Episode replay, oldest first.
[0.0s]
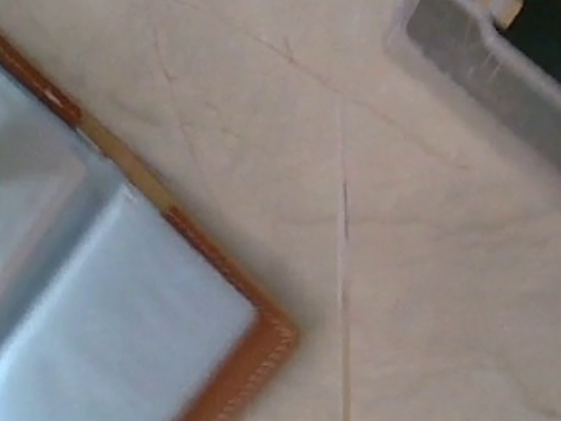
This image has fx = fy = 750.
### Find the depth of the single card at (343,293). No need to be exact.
0.22 m

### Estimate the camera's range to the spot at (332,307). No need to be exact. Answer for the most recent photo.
0.22 m

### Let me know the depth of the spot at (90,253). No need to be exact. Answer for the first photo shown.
0.23 m

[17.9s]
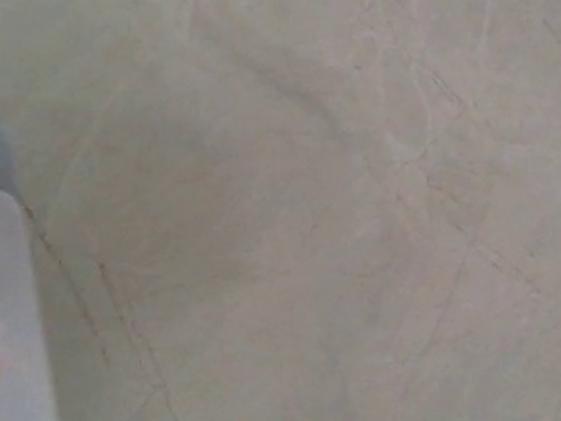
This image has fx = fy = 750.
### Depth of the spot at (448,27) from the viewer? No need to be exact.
0.16 m

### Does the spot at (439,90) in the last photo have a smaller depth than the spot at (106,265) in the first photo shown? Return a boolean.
true

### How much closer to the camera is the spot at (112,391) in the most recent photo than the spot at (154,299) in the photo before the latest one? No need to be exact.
0.07 m

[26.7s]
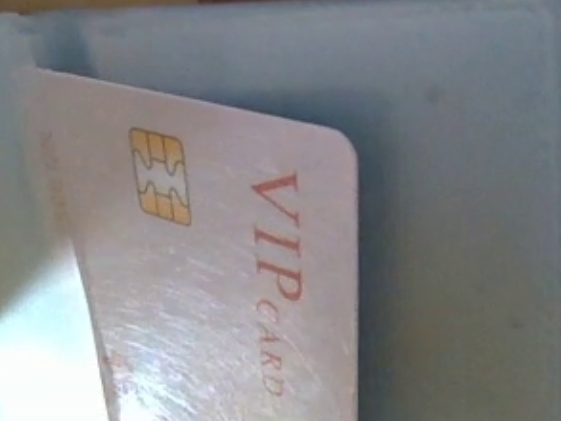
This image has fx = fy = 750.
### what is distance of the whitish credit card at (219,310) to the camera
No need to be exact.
0.10 m

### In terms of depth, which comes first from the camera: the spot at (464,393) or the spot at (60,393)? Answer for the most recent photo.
the spot at (464,393)

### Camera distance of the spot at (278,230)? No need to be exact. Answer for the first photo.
0.23 m

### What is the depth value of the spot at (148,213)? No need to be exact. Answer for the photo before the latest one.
0.15 m

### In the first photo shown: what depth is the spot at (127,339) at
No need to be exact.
0.23 m

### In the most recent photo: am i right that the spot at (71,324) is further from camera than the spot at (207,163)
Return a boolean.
true

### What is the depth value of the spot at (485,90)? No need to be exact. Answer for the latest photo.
0.08 m

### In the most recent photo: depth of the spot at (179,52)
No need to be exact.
0.09 m

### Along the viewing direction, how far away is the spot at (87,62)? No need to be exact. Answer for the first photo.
0.24 m

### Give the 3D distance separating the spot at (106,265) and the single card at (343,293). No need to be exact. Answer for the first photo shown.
0.07 m

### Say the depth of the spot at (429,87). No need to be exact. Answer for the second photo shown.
0.16 m

